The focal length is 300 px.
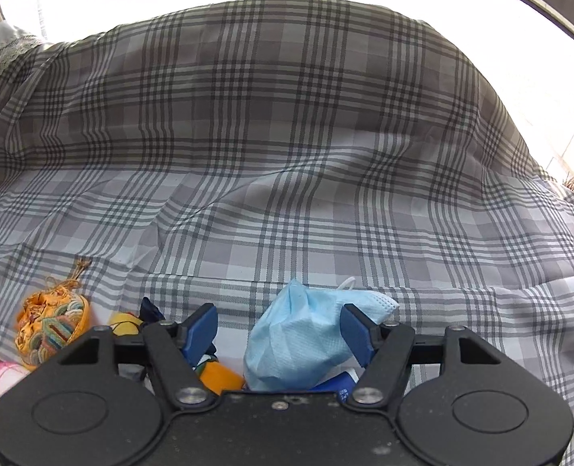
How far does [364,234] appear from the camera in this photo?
315 mm

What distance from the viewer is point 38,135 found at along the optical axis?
338mm

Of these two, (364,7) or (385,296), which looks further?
(364,7)

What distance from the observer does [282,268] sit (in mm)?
278

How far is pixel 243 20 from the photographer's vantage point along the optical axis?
28.6 centimetres

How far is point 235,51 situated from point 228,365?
1.055 ft

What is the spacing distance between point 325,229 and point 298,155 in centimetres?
9.6

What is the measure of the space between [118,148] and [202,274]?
23.7 cm

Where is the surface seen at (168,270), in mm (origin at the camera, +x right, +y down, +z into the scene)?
(-110, 34, 262)

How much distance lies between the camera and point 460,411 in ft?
0.15

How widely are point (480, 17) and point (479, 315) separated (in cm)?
56.7

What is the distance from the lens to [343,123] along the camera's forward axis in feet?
1.09

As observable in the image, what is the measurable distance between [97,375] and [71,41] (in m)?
0.52

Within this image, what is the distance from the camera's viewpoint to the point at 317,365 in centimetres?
15.5

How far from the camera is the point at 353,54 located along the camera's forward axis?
297 mm

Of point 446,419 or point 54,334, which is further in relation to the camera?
point 54,334

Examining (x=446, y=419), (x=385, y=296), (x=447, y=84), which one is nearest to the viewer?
(x=446, y=419)

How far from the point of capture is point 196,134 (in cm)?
34.8

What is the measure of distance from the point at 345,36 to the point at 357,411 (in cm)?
35.9

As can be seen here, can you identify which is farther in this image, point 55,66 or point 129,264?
point 55,66

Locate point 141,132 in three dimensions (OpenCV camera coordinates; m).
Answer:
(-0.189, -0.131, 0.346)

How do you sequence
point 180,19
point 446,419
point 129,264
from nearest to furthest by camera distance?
point 446,419 < point 129,264 < point 180,19

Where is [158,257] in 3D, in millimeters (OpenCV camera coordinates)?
(-123, 23, 268)
